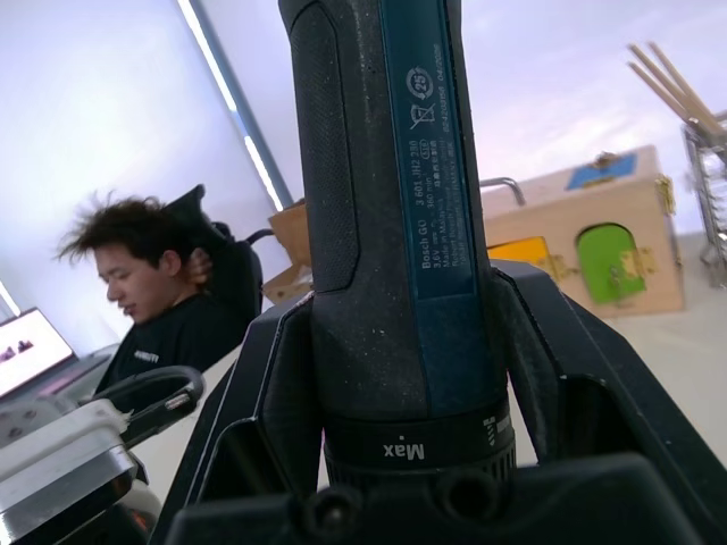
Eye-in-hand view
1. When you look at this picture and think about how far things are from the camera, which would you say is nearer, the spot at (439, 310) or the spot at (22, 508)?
spot at (439, 310)
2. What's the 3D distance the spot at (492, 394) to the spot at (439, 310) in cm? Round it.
2
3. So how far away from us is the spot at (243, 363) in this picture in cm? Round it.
7
